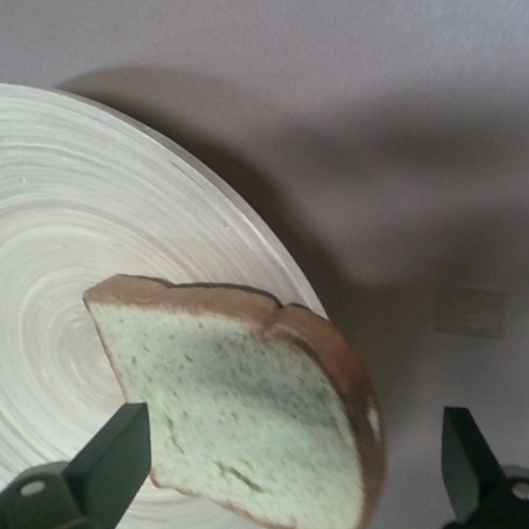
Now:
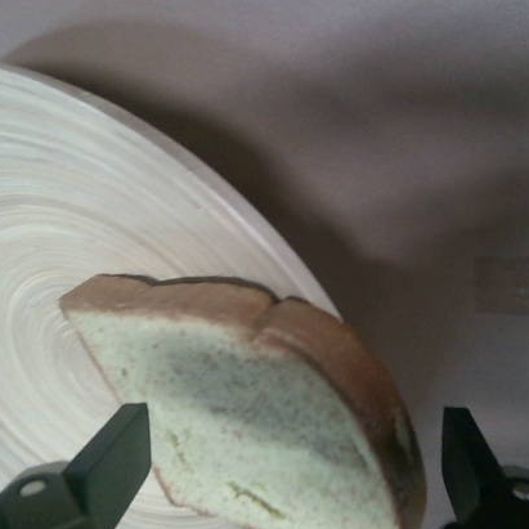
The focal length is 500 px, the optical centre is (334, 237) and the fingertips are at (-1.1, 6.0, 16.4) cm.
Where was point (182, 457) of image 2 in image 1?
[175, 439]
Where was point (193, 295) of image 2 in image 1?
[212, 296]
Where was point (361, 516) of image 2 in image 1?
[333, 485]
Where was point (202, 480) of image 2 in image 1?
[191, 461]
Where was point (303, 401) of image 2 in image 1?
[298, 385]
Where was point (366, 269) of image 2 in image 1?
[350, 289]
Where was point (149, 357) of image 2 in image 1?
[164, 346]
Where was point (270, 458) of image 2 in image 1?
[260, 436]
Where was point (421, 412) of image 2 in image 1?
[385, 412]
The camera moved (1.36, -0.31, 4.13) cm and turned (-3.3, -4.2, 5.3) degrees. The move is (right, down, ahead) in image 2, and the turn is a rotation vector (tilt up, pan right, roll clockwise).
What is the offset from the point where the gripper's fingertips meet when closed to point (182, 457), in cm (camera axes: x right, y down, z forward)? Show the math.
Match in image 1: (175, 439)
Lens distortion: small
Corrected for the turn = (175, 439) rotated by (3.3, 4.2, -5.3) degrees = (235, 414)
Disparity in x = 235 - 182 = 53 px
Pixels from centre = 235 - 334 = -99 px
Depth = (focal length * move right - pixels from centre * move ahead) / disparity = (500 * 1.36 - (-99) * 4.13) / 53 = (680 - (-408.87)) / 53 = 1088.87 / 53 = 20.5 cm
Right of the camera = (x - centre x) * depth / focal length = (182 - 334) * 20.5 / 500 = -6.2 cm
Down from the camera = (y - centre y) * depth / focal length = (457 - 237) * 20.5 / 500 = 9.0 cm
Offset = (right, down, depth) - fingertips = (-6.2, 9.0, 20.5) - (-1.1, 6.0, 16.4) = (-5.1, 3.0, 4.1) cm
If I closed now, would that point be between the fingertips? no
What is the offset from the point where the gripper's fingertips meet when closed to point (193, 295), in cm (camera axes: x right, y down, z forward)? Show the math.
Match in image 1: (212, 296)
Lens distortion: small
Corrected for the turn = (212, 296) rotated by (3.3, 4.2, -5.3) degrees = (255, 275)
Disparity in x = 255 - 193 = 62 px
Pixels from centre = 255 - 334 = -79 px
Depth = (focal length * move right - pixels from centre * move ahead) / disparity = (500 * 1.36 - (-79) * 4.13) / 62 = (680 - (-326.27)) / 62 = 1006.27 / 62 = 16.2 cm
Right of the camera = (x - centre x) * depth / focal length = (193 - 334) * 16.2 / 500 = -4.6 cm
Down from the camera = (y - centre y) * depth / focal length = (295 - 237) * 16.2 / 500 = 1.9 cm
Offset = (right, down, depth) - fingertips = (-4.6, 1.9, 16.2) - (-1.1, 6.0, 16.4) = (-3.5, -4.1, -0.2) cm
If I closed now, would that point be between the fingertips? no
